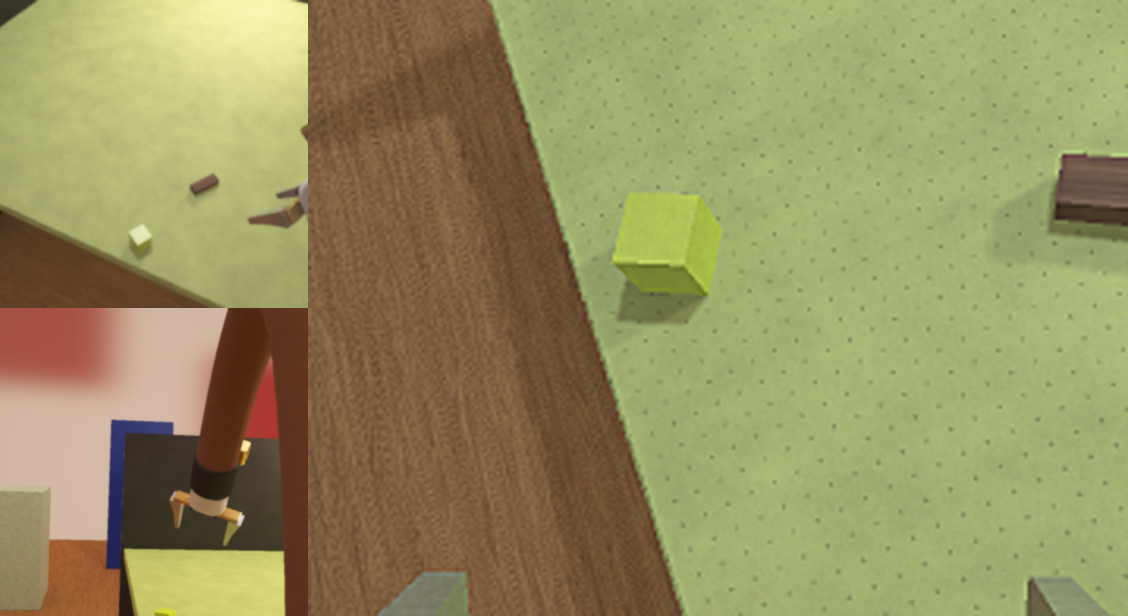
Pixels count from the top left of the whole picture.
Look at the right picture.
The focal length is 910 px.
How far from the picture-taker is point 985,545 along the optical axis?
0.957 ft

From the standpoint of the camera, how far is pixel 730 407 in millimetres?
337

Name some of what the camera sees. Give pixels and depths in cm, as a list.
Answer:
- block [667,243]: 33.6 cm

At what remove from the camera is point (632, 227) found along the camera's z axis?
0.344 meters

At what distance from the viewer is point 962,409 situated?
0.309 metres
